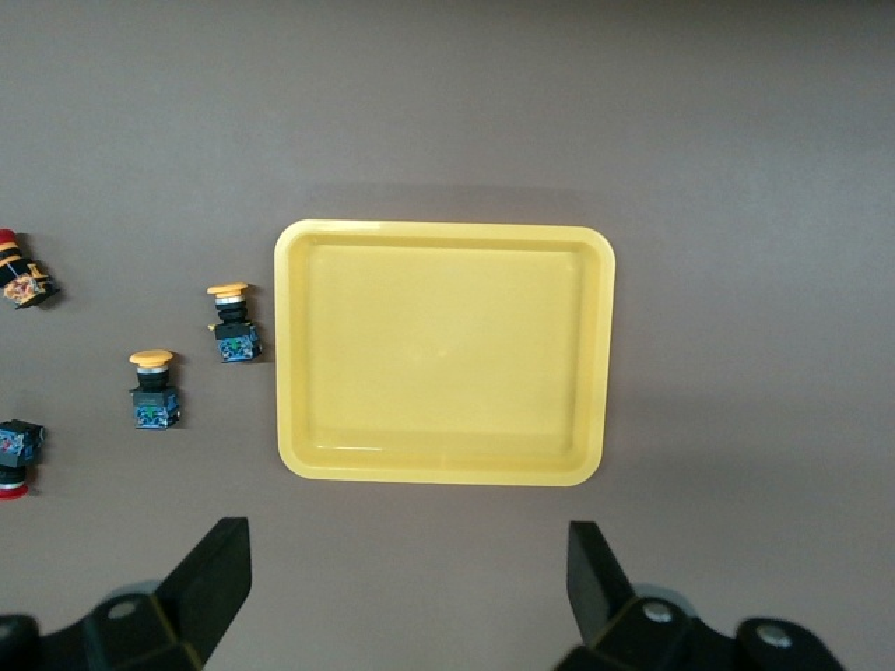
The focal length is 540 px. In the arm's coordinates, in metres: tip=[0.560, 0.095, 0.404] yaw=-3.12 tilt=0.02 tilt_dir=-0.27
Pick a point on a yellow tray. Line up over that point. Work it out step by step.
Yellow tray: at (442, 348)
Going straight down, the gripper lands at: (445, 352)
Offset right in the picture ≈ -0.003 m
Offset up in the picture ≈ 0.004 m
Picture right, in the arm's axes = (cos(yaw), sin(yaw)) = (cos(-3.12), sin(-3.12)) = (-1.000, -0.022)
Picture up, in the arm's axes = (-sin(yaw), cos(yaw)) = (0.022, -1.000)
Move = offset right × picture right + offset up × picture up = -0.003 × (-1.000, -0.022) + 0.004 × (0.022, -1.000) = (0.003, -0.004) m
Target = tip + move = (0.560, 0.095) + (0.003, -0.004) = (0.563, 0.091) m
Length of the move = √(0.003² + (-0.004)²) = 0.005 m
Lined up to begin with (within 0.02 m)? 0.005 < 0.02, so yes
